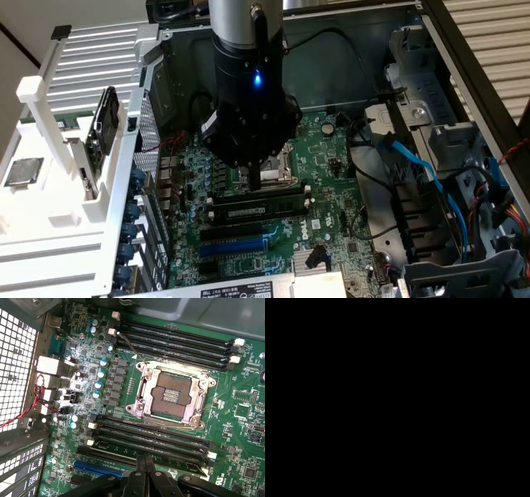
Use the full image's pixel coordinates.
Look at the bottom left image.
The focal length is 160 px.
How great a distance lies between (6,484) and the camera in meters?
0.159

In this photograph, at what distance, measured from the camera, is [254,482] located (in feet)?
0.673

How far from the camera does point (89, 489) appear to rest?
8.6cm

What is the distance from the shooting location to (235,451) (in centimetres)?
20.6

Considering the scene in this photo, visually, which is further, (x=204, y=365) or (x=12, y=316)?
(x=204, y=365)

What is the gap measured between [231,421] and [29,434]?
0.827ft

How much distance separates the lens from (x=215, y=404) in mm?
205

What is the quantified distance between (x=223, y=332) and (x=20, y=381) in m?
0.243

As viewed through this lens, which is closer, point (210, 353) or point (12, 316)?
point (12, 316)

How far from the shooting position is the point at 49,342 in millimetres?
201

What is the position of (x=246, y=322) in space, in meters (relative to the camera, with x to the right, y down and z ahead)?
(0.123, -0.083, 0.175)

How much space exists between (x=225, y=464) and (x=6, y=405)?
0.261 metres

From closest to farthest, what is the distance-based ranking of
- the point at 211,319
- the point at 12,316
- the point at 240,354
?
the point at 12,316 → the point at 211,319 → the point at 240,354

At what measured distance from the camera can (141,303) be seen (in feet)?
0.631

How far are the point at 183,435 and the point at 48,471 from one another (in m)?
0.188

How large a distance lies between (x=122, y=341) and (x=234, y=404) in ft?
0.533

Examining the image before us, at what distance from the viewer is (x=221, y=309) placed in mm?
163

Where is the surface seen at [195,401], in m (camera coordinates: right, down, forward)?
(0.079, 0.002, 0.203)

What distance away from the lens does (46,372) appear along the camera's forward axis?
0.189 metres

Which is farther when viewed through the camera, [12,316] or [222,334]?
[222,334]

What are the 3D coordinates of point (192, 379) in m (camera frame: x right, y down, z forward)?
(0.075, -0.025, 0.202)

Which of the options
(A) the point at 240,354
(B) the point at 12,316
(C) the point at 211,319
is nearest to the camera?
(B) the point at 12,316

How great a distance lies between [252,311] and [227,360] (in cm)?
5.3
